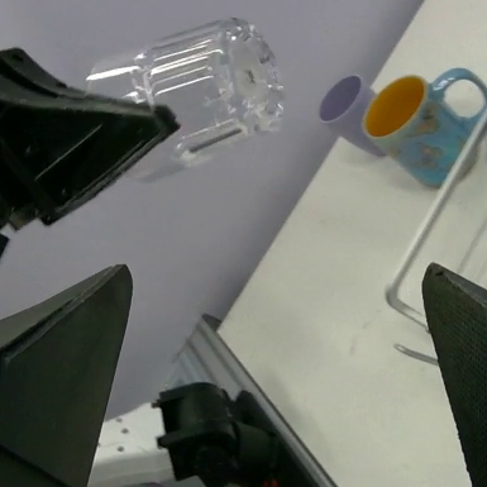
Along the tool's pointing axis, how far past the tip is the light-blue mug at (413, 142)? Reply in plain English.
The axial distance from the jaws to the light-blue mug at (413, 142) is 0.312 m.
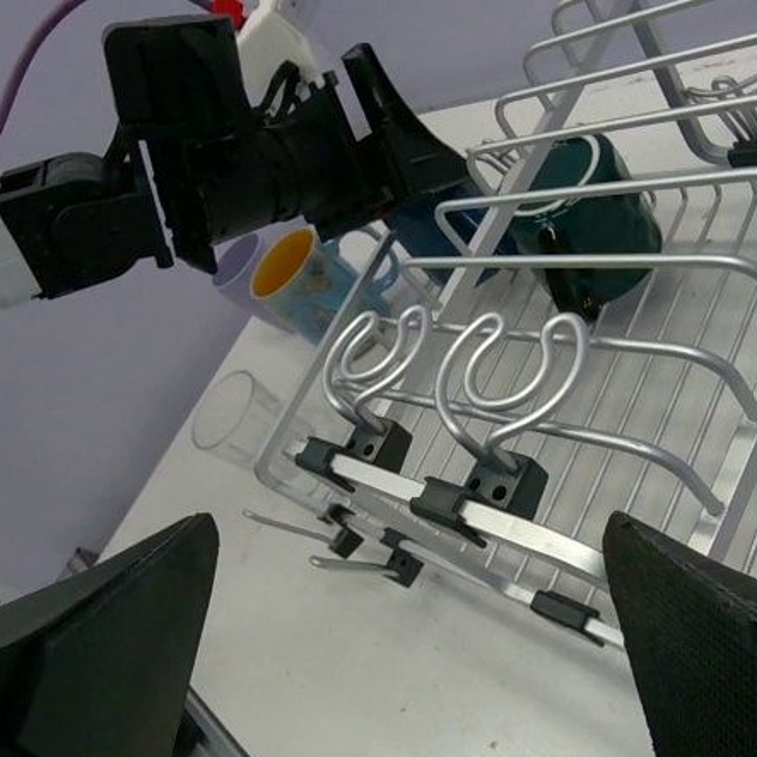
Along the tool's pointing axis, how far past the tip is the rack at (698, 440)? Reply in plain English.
The axial distance from the jaws to the rack at (698, 440) is 0.172 m.
